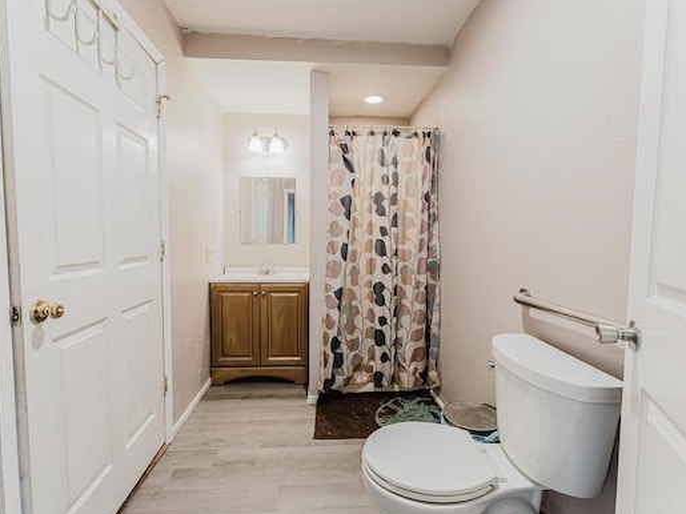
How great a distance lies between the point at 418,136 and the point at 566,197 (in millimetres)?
1465

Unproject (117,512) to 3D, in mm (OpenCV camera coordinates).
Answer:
(-935, 1059, 1489)

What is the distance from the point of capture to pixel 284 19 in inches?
82.8

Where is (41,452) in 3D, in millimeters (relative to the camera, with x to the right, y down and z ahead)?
(-892, 578, 1060)

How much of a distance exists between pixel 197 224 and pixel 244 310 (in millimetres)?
743

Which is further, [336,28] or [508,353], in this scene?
[336,28]

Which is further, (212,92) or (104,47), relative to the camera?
(212,92)

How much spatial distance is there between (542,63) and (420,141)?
1190 millimetres

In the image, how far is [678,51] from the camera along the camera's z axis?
0.65 m

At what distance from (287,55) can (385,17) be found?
2.10 ft

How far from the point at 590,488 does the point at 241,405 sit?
207 cm

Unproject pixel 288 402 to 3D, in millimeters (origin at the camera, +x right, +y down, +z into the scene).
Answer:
(-386, 1028, 2555)

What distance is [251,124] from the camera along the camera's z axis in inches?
130

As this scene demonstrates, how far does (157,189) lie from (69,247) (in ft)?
2.38

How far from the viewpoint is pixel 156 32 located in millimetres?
1825

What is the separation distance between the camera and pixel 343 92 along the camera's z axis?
2803 millimetres

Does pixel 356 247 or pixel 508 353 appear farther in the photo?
pixel 356 247

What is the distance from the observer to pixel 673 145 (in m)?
0.65

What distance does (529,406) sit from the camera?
110 cm

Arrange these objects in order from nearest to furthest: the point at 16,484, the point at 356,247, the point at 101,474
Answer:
the point at 16,484 < the point at 101,474 < the point at 356,247

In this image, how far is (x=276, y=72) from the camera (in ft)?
8.05

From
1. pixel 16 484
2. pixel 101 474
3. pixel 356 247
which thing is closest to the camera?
pixel 16 484

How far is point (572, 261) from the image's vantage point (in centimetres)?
122
